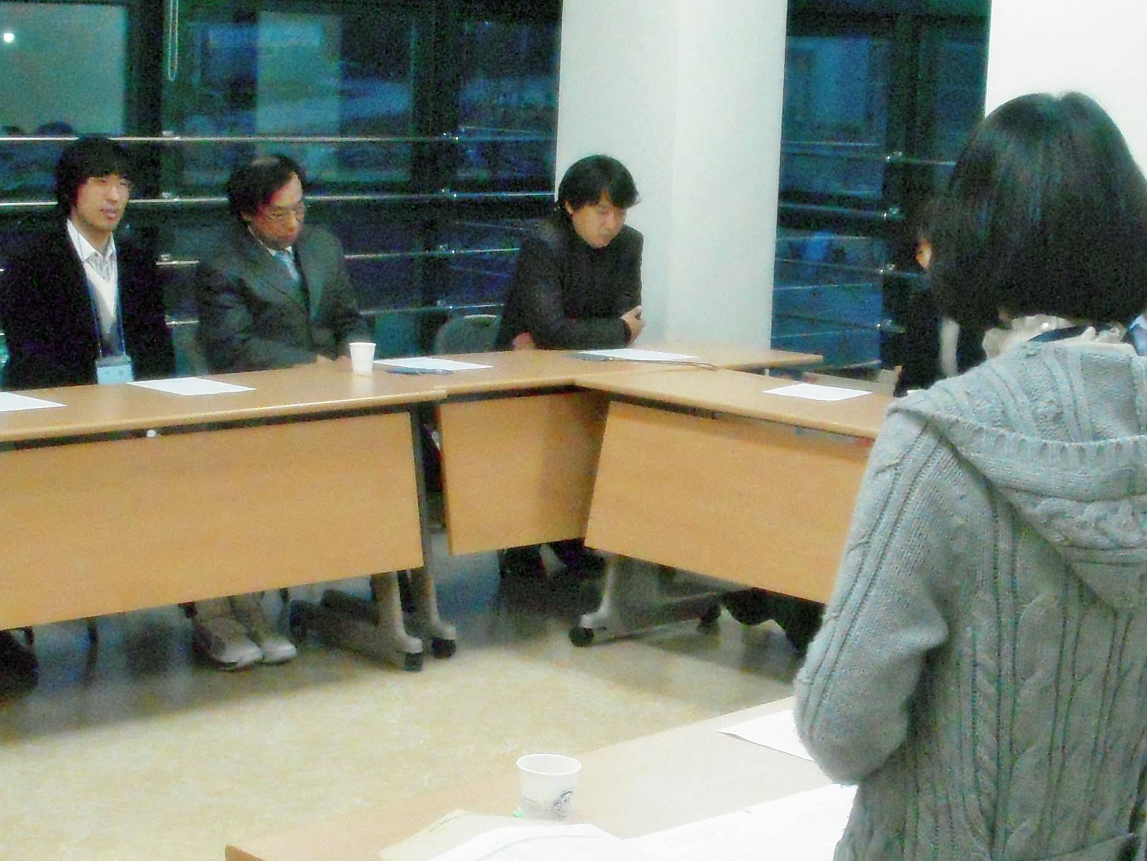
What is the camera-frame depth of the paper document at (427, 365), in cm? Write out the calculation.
Opposite edges: (375, 365), (493, 365)
Physical span across the view: about 33.6 cm
Apparent span = 493 - 375 = 118 px
Focal length: about 2440 px
Distance = focal length * physical span / apparent span = 2440 * 33.6 / 118 = 694.8 cm
